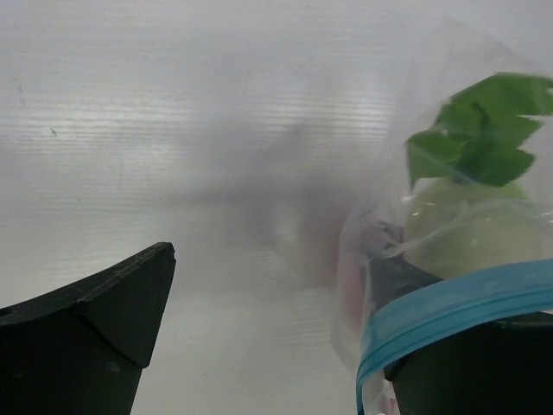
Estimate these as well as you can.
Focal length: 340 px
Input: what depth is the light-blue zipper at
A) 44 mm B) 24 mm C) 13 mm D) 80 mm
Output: D
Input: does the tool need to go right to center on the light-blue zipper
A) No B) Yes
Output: B
